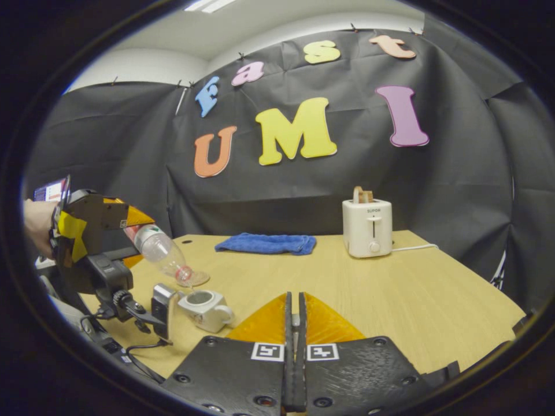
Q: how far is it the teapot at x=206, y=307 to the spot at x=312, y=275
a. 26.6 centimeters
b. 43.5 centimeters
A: a
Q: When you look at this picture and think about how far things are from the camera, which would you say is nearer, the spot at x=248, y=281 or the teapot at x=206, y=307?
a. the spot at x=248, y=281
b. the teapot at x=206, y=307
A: b
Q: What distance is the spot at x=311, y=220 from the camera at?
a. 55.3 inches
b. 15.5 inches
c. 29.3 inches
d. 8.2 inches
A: c
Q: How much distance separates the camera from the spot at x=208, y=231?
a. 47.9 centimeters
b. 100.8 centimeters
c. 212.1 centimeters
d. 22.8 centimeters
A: b
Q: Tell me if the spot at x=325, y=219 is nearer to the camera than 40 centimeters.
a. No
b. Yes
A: a
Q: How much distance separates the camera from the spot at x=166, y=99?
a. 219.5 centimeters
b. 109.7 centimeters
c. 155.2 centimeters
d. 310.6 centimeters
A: b
